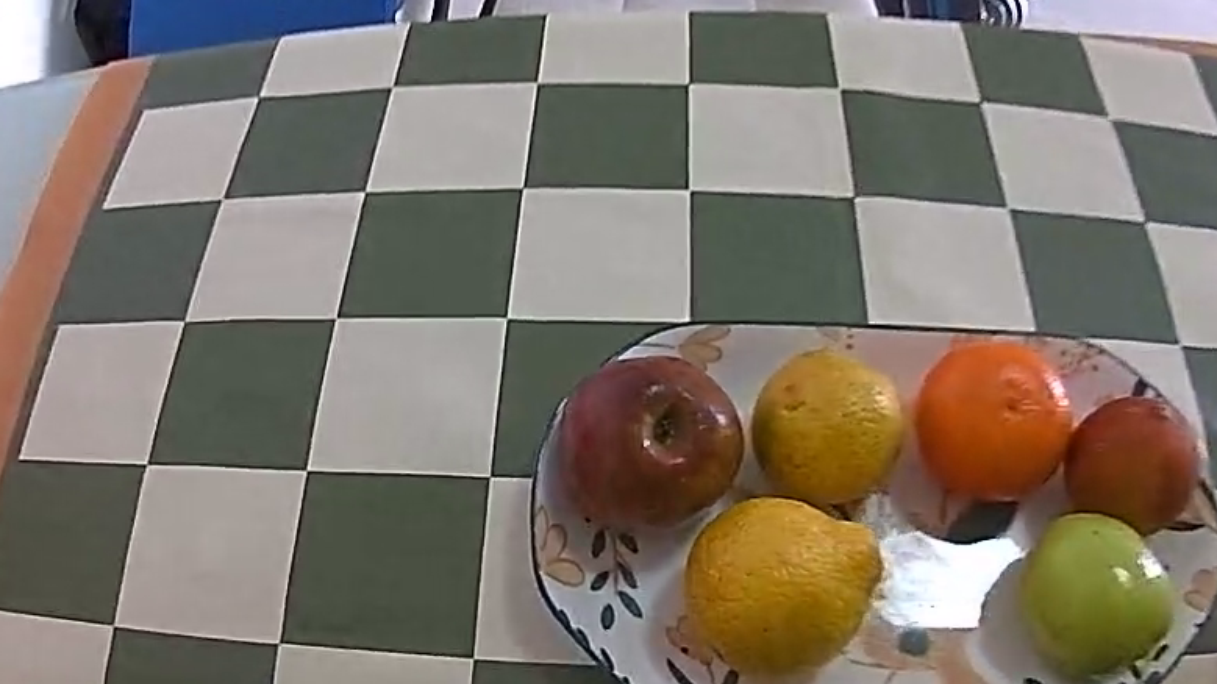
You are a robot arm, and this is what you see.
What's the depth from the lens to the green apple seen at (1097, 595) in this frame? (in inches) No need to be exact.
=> I'd say 12in.
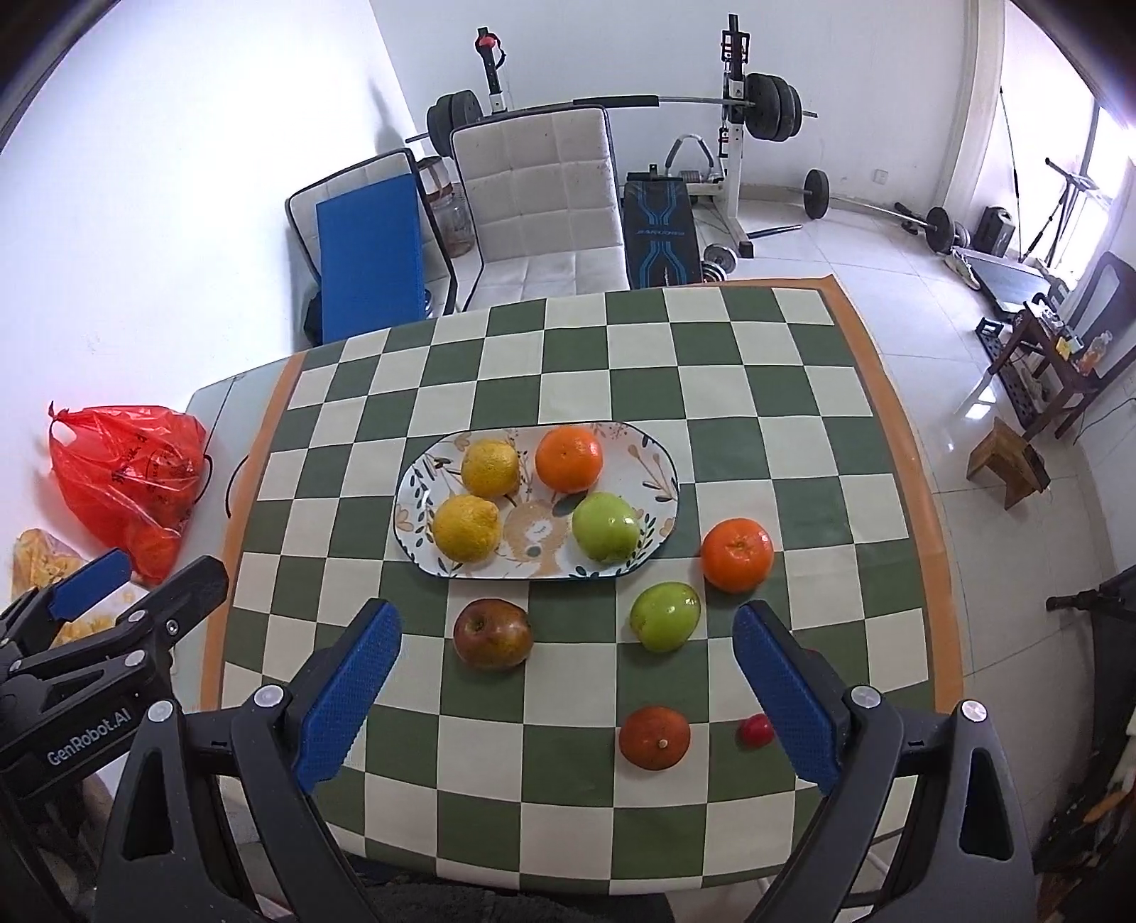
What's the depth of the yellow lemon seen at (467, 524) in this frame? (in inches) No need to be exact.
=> I'd say 14in.
